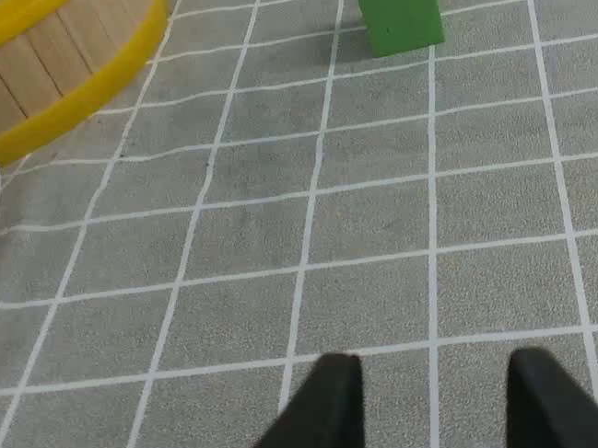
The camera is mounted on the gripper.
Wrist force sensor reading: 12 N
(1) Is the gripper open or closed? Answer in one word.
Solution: Open
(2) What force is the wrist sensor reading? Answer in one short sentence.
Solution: The wrist force sensor reads 12 N.
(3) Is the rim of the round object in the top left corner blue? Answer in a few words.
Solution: No, its rim is yellow.
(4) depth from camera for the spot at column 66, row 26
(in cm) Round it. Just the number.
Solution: 40
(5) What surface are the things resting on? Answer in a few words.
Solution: Grey cloth with a white grid.
